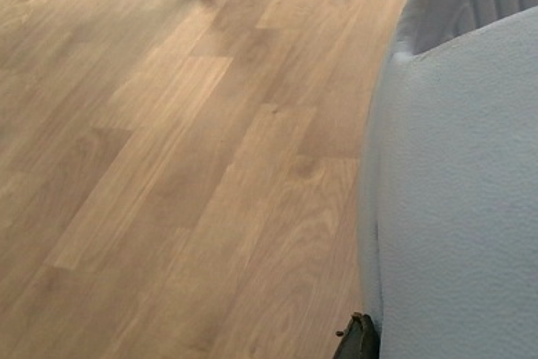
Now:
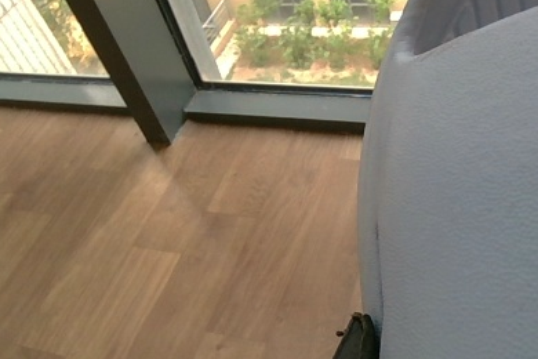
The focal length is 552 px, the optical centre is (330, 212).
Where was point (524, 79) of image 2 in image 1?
on the gripper
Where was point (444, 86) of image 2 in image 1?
on the gripper
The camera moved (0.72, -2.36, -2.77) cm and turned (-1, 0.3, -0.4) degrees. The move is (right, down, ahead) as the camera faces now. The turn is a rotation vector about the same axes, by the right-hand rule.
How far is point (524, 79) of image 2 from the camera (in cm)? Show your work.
In image 1: it moves with the camera, so can't triangulate
Estimated depth ≈ 7.4 cm
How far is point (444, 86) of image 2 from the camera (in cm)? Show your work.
In image 1: it moves with the camera, so can't triangulate
Estimated depth ≈ 8.3 cm
